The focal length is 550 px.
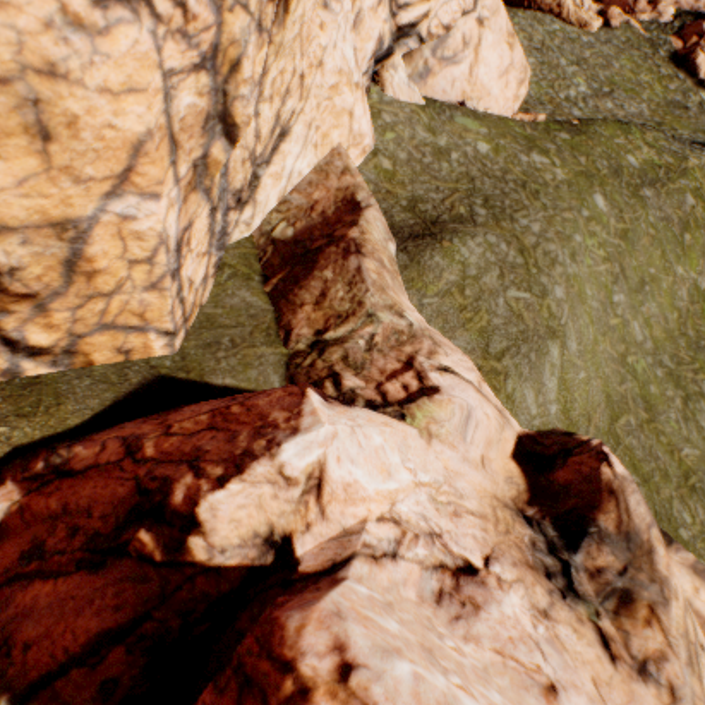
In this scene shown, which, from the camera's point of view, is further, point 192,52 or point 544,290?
point 544,290

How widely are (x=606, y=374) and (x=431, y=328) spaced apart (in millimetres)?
9102

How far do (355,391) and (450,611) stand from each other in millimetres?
6425

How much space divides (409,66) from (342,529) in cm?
2549

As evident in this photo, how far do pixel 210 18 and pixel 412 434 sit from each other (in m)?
9.83

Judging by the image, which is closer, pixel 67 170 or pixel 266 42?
pixel 67 170

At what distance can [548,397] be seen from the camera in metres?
19.5

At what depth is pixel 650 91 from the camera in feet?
176

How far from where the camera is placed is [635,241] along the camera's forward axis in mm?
28069

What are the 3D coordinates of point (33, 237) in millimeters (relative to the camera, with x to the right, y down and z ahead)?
(-5980, -2184, 11554)

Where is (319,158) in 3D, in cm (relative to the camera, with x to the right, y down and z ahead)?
(-110, -739, 2152)

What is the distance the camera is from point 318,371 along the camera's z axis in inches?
626

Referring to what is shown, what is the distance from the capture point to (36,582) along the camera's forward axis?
975 centimetres

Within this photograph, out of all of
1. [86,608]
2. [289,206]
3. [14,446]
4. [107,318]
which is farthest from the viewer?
[289,206]

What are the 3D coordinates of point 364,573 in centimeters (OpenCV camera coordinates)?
(26, 400, 990)

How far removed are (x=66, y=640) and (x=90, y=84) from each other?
898 centimetres

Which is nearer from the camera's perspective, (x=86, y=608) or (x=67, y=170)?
(x=86, y=608)

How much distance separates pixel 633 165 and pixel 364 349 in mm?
26448

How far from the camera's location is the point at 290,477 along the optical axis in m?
10.4

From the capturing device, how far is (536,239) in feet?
75.7

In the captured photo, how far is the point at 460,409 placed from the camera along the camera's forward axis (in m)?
14.9

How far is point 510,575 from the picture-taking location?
39.5 ft

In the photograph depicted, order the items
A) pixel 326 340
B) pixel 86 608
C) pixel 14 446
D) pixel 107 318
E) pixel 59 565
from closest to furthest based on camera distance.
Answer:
1. pixel 86 608
2. pixel 59 565
3. pixel 14 446
4. pixel 107 318
5. pixel 326 340
